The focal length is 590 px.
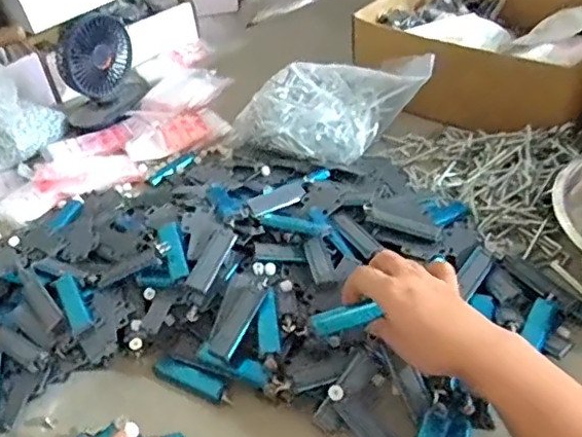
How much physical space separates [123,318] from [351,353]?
8.70 inches

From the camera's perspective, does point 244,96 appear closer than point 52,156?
No

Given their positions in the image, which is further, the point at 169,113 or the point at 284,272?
the point at 169,113

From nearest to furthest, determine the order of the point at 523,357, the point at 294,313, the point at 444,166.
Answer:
1. the point at 523,357
2. the point at 294,313
3. the point at 444,166

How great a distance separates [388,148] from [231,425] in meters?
0.44

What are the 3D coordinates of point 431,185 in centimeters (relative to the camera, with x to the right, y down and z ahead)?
(16.6, -3.9, 71.3)

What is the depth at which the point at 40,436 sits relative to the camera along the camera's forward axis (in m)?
0.52

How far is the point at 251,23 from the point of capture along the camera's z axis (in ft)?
4.13

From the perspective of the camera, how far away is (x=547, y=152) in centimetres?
70.6

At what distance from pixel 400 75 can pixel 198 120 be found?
0.29 m

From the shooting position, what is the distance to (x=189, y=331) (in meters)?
0.58

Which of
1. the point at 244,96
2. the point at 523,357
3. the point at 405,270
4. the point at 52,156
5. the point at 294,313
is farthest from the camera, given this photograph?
the point at 244,96

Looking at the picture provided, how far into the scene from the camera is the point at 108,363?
575 mm

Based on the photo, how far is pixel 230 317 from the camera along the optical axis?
54.4cm

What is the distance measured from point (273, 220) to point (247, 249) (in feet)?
0.14

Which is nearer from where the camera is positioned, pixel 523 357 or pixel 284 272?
pixel 523 357

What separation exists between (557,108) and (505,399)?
466 mm

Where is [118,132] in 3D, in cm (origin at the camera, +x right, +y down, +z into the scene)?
(-26.0, -13.0, 88.6)

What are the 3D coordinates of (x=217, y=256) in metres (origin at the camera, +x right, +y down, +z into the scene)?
(-0.072, 0.037, 0.578)

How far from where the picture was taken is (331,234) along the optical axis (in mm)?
618

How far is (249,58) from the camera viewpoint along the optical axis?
1290mm

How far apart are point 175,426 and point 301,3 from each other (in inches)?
38.10

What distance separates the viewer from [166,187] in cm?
77.2
